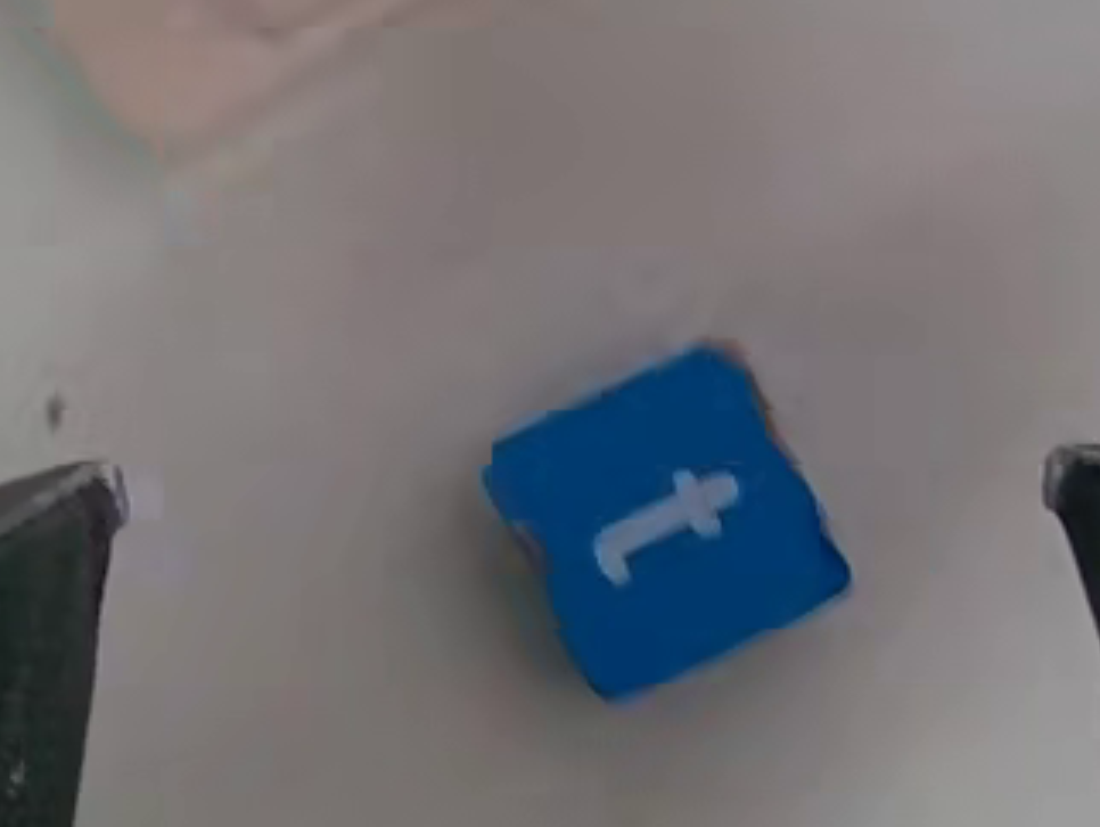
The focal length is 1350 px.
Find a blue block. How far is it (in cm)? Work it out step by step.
Location: (671, 521)
Opposite edges: (602, 397), (729, 651)
Apparent size = √((729 - 602)² + (651 - 397)²) = 284 px
Physical size ≈ 2.9 cm
Depth = focal length × physical size / apparent size = 1350 × 2.9 / 284 = 13.8 cm
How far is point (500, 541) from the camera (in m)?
0.15
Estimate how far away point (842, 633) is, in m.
0.14
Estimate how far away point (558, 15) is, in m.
0.15
